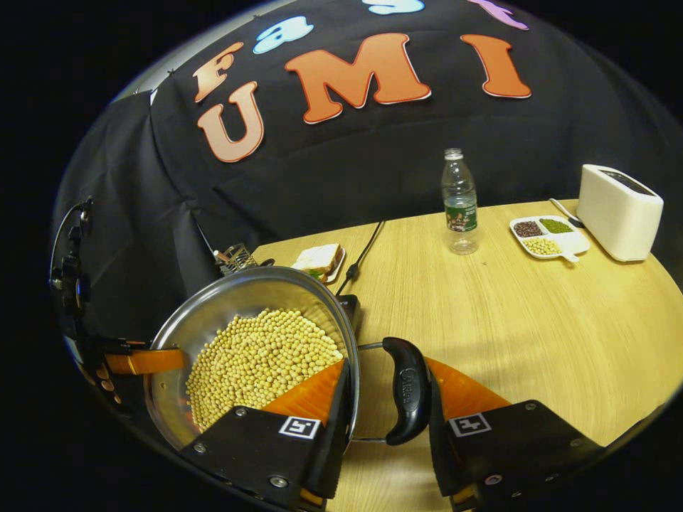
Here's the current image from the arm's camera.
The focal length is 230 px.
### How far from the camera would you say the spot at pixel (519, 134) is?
39.6 centimeters

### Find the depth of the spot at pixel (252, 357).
20.2 centimeters

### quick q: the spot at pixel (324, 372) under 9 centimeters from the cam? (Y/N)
N

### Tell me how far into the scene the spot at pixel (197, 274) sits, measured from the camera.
78.0 centimeters

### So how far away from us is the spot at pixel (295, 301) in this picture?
22.0 centimeters

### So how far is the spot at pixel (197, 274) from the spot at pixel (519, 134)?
120.5 centimeters

